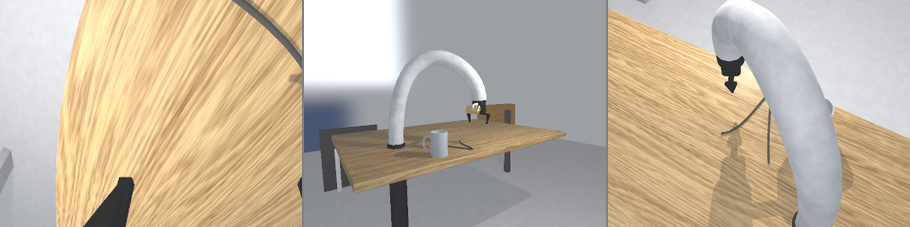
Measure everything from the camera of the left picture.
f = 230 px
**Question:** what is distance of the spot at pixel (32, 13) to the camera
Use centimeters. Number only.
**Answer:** 108

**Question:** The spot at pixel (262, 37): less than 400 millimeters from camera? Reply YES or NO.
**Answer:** YES

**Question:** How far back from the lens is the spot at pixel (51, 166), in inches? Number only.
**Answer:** 72

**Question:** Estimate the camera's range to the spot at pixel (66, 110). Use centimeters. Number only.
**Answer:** 24

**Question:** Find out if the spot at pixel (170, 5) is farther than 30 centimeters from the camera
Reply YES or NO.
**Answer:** NO

